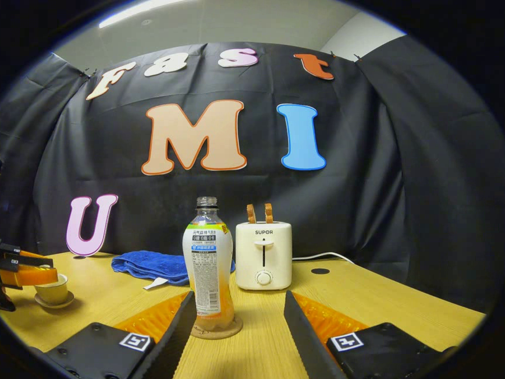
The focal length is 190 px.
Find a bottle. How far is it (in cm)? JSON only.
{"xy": [208, 237], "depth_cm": 20.9}
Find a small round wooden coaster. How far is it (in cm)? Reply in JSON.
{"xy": [203, 333], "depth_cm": 21.1}
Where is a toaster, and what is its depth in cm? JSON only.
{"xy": [262, 237], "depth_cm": 38.6}
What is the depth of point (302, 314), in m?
0.101
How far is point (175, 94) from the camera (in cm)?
59.5
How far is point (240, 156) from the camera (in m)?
0.605
